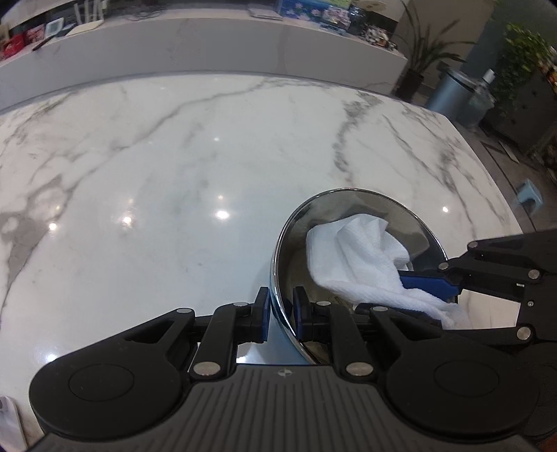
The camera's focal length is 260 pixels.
Operator: How far does the bowl seen at (297, 255) lie from the point of view of this shot? In inches, please.
Robot: 6.5
Operator: How far does the camera sit from the tabletop seen at (174, 174)? In inches, please.
Robot: 9.3
Operator: Work out whether the point at (175, 272) or the point at (370, 408) is the more distant one.
Robot: point at (175, 272)
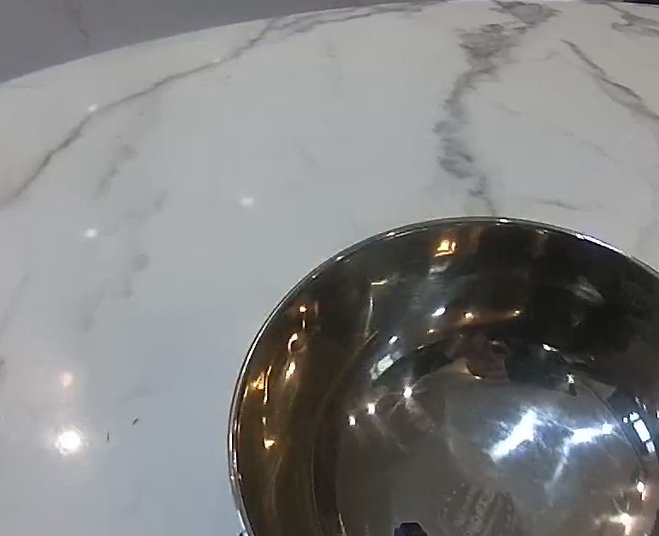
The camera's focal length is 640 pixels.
Operator: How far does the bowl seen at (505, 451) lie from the point of view of this shot? In inches, please.
Robot: 6.4
Operator: How far does the camera sit from the marble table seen at (66, 229)? In inches, please.
Robot: 11.6
Operator: Work out whether the point at (220, 257) or the point at (637, 392) is the more distant one.
Robot: point at (220, 257)
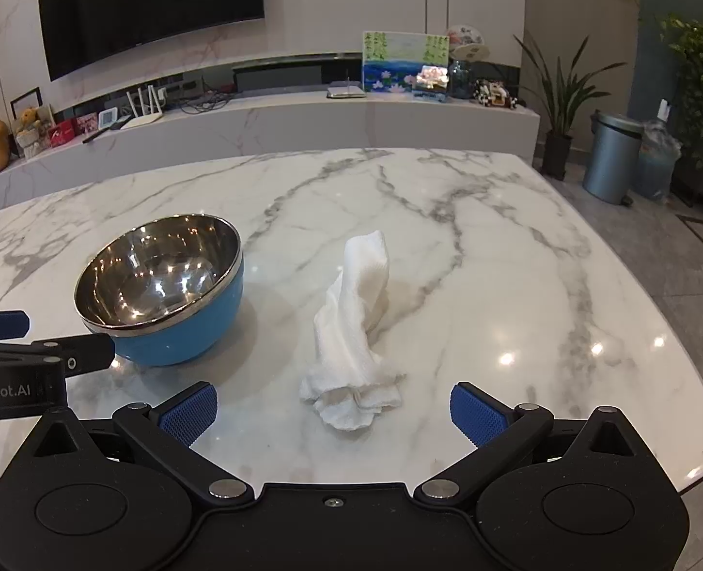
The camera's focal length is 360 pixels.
Operator: How far does the crumpled white paper towel seen at (354, 340) lie from the point of view of this shot? In inches, please.
Robot: 9.3
Operator: How far does the camera sit from the point at (541, 74)? In inches, please.
Robot: 53.3
Operator: Work out whether the point at (568, 412) or the point at (522, 62) is the more distant one.
Robot: point at (522, 62)
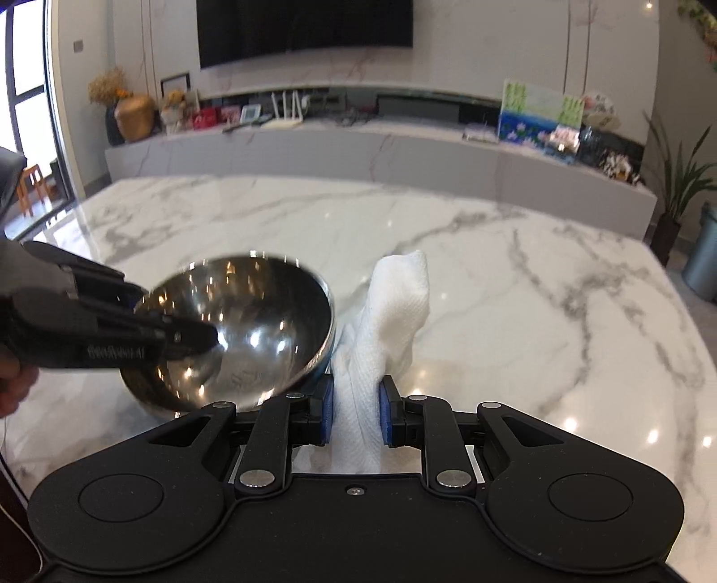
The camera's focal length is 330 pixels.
Operator: How far does the white cloth seen at (386, 341) lie from the point of view of this shot? In inches, please.
Robot: 5.5
Operator: How far does the camera sit from the point at (356, 112)? In inches, please.
Robot: 61.2
Operator: Work out whether the point at (434, 275) or the point at (548, 315) is the more distant one.
Robot: point at (434, 275)
